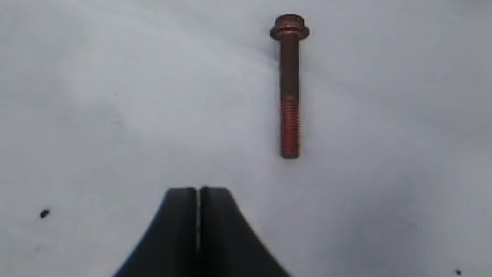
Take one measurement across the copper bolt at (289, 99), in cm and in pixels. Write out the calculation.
Real span ≈ 7.8 cm
Opposite edges: (289, 14), (289, 158)
Apparent span = 158 − 14 = 144 px
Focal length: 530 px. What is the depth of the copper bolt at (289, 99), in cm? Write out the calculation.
Distance = focal length × real span ÷ apparent span = 530 × 7.8 ÷ 144 = 28.7 cm
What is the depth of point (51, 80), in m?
0.278
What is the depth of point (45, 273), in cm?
24.4
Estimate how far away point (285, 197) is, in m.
0.265
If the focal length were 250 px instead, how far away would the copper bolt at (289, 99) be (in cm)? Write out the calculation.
Distance = focal length × real span ÷ apparent span = 250 × 7.8 ÷ 144 = 13.5 cm
